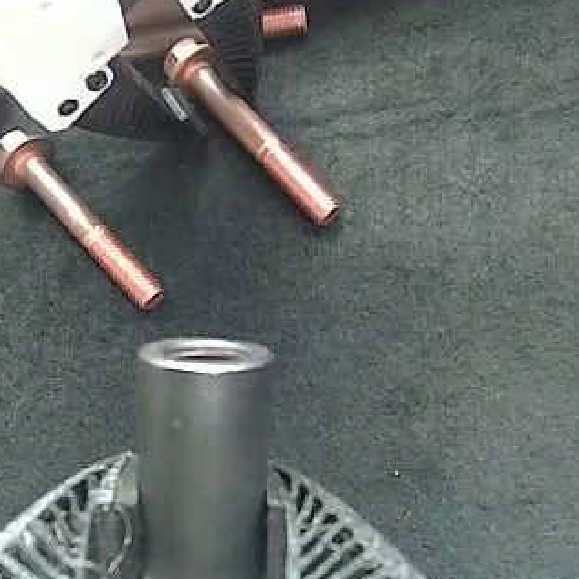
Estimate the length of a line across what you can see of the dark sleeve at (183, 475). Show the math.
True span ≈ 1.9 cm
Opposite edges: (137, 475), (267, 475)
Span in the image = 267 - 137 = 130 px
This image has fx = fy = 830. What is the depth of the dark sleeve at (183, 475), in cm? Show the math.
Depth = focal length * true span / span in the image = 830 * 1.9 / 130 = 12.1 cm
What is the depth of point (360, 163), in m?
0.258
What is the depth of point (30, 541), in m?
0.107
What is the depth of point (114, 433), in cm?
25.6
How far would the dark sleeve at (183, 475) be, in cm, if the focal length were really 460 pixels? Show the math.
Depth = focal length * true span / span in the image = 460 * 1.9 / 130 = 6.7 cm
